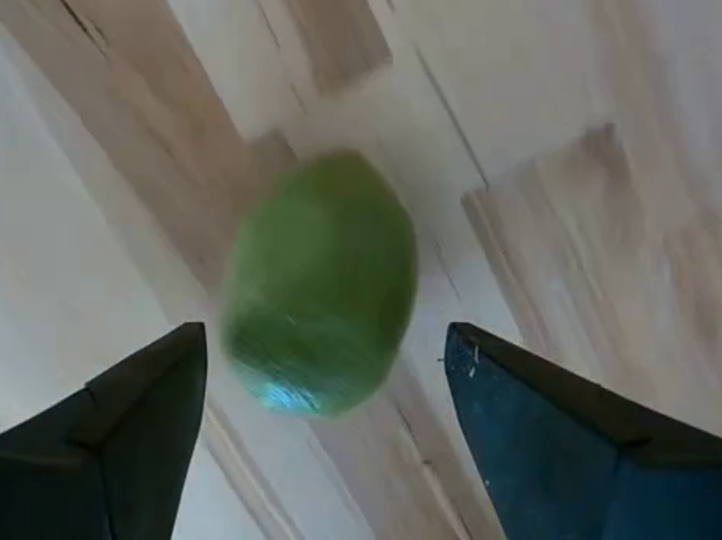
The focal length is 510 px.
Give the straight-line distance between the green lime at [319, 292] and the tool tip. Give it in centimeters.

1.3

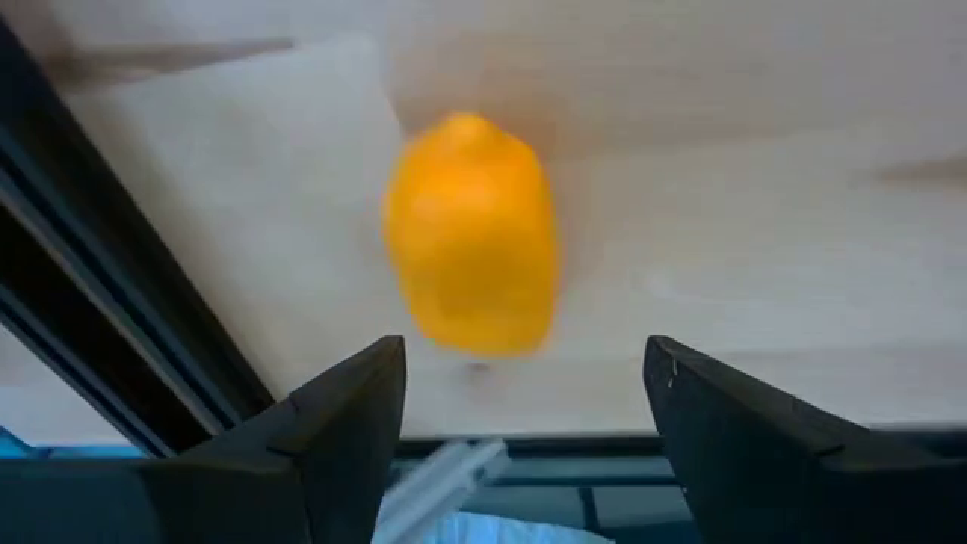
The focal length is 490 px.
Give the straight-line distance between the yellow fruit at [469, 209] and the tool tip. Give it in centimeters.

4.2

